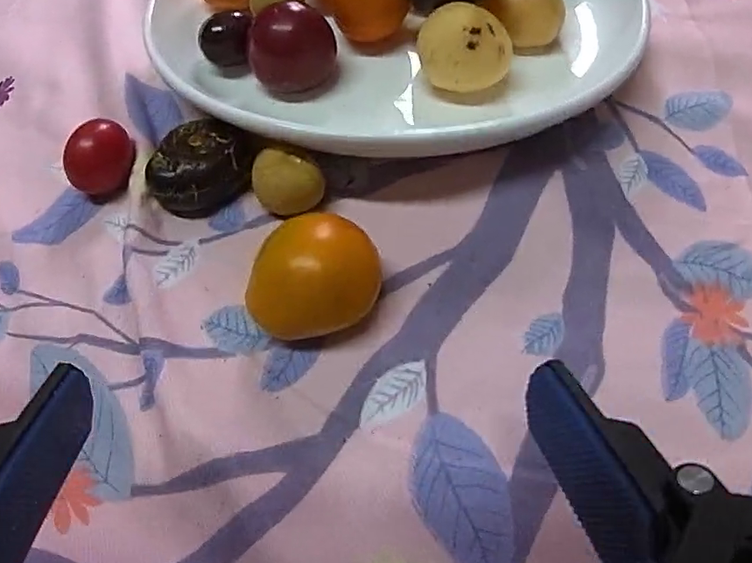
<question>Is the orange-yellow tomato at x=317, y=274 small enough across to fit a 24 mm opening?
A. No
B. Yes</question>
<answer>A. No</answer>
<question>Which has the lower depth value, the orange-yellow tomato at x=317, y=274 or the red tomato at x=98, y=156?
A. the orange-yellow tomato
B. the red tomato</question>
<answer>A. the orange-yellow tomato</answer>
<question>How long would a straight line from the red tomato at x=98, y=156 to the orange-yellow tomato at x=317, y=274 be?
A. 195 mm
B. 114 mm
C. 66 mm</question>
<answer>B. 114 mm</answer>
